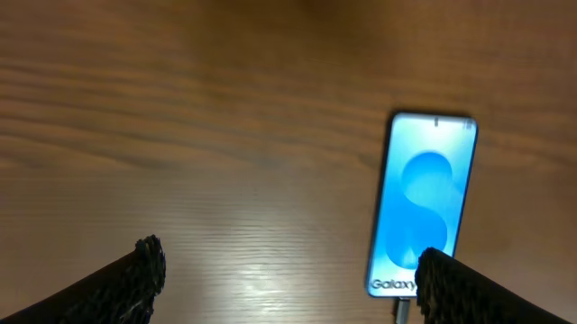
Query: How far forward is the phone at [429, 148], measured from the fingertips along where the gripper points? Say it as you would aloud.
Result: Fourteen centimetres
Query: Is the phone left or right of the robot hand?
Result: Right
